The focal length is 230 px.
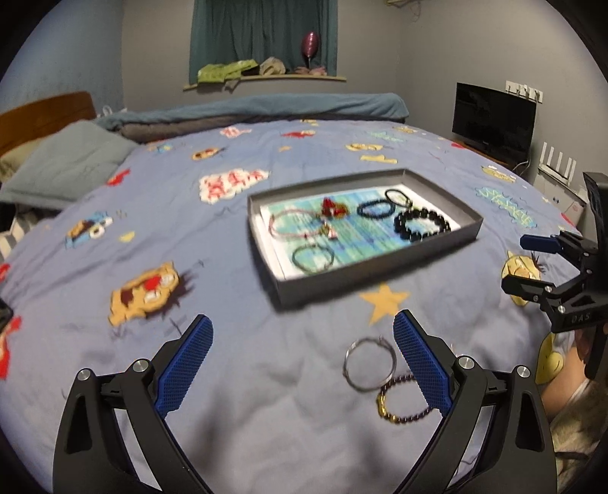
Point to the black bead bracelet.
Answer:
(422, 224)

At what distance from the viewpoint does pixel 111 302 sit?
0.196m

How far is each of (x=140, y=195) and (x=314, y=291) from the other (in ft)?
1.462

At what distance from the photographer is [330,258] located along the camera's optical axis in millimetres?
261

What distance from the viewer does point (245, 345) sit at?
176 millimetres

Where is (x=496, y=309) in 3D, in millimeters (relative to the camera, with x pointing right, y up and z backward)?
(229, -70, -203)

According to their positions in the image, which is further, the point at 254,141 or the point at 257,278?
the point at 254,141

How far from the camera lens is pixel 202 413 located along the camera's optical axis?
0.128 m

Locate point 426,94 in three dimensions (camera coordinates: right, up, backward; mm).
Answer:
(1208, 1545, -1691)

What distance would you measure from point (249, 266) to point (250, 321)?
7.5 centimetres

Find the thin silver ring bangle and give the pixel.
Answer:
[371,363]

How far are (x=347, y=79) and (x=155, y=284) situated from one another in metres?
2.583

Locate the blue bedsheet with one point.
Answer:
(266,399)

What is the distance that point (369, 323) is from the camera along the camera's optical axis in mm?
198

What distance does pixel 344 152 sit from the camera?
594 millimetres

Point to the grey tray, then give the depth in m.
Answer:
(380, 266), 0.221 m

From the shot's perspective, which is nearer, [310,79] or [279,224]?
[279,224]

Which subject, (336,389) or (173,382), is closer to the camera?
(173,382)

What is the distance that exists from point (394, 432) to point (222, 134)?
40.28 inches

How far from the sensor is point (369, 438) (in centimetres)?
13.1

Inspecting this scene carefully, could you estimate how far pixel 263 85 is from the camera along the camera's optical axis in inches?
71.68
